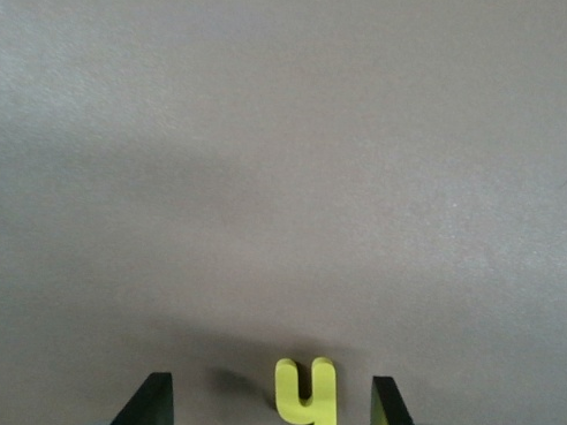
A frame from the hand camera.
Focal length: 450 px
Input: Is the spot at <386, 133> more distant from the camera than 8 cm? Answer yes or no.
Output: Yes.
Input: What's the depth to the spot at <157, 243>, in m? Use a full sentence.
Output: From the lens, the spot at <157, 243> is about 0.172 m away.
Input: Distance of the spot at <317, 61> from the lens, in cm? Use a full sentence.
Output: Seen from the camera, the spot at <317, 61> lies at a depth of 17.1 cm.
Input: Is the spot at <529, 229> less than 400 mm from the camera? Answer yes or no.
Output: Yes.
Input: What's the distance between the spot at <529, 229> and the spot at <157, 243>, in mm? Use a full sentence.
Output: A straight line from the spot at <529, 229> to the spot at <157, 243> would be 146 mm long.
